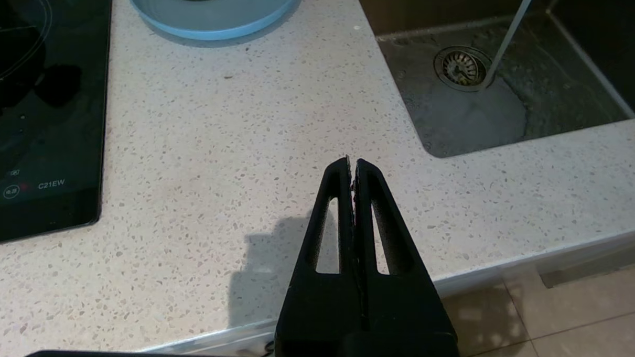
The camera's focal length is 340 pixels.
What depth would a depth sensor at the camera report for the surface at (140,137)?
A. 12.5 in
B. 6.8 in
=> A.
What depth would a depth sensor at the camera report for the surface at (280,285)?
A. 3.6 in
B. 10.2 in
C. 2.2 in
D. 6.1 in
=> B.
What depth would a depth sensor at the camera report for the surface at (291,163)?
A. 26.0 in
B. 38.0 in
C. 17.7 in
D. 12.1 in
=> D.
What depth would a depth sensor at the camera report for the surface at (179,91)?
A. 7.0 in
B. 13.4 in
C. 25.7 in
=> B.
What depth would a depth sensor at the camera report for the surface at (250,95)?
A. 13.4 in
B. 26.5 in
=> A.
What depth would a depth sensor at the camera report for the surface at (237,269)?
A. 10.4 in
B. 22.2 in
=> A.
From the surface at (171,73), how far is the surface at (179,91)?
A. 5.1 in
B. 3.0 in
C. 1.0 in
D. 1.7 in
=> C.
Work out how far the surface at (171,73) is from the camera's viewpoint.
A. 13.8 in
B. 70.1 in
C. 40.8 in
D. 23.7 in
=> A.
